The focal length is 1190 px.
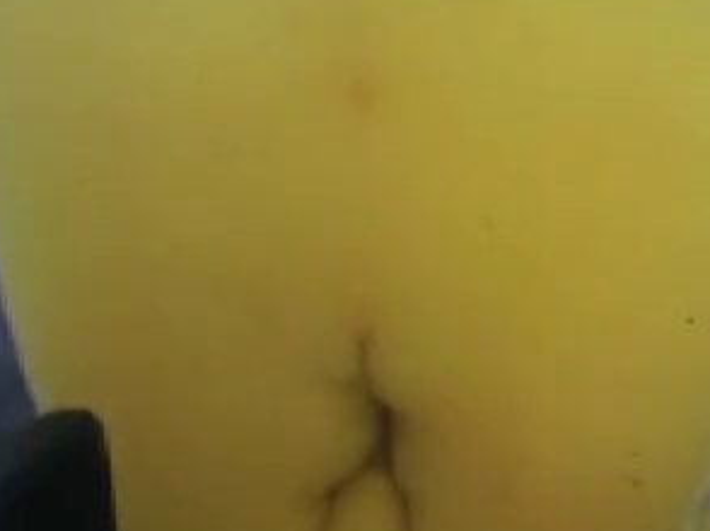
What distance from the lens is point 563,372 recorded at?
5.25 inches

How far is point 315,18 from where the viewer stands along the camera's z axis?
0.131m

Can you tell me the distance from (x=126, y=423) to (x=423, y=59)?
0.174ft

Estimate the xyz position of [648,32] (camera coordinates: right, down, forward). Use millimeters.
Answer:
(32, -26, 128)

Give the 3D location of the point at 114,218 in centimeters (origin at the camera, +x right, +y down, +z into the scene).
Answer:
(-2.7, -0.5, 13.7)

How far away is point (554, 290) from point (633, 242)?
0.010 m

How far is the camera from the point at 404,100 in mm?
132

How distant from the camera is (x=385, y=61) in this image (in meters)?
0.131

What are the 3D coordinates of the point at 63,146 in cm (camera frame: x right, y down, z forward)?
(-3.2, -1.3, 13.7)

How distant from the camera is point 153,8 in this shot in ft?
0.437

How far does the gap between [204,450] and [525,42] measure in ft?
0.192

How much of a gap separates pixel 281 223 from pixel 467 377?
27 millimetres

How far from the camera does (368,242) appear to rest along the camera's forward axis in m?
0.134

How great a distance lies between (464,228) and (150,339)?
0.038m

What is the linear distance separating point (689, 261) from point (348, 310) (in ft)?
0.128

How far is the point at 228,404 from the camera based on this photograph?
0.451ft

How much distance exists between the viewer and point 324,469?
0.139m

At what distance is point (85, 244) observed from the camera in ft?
0.453
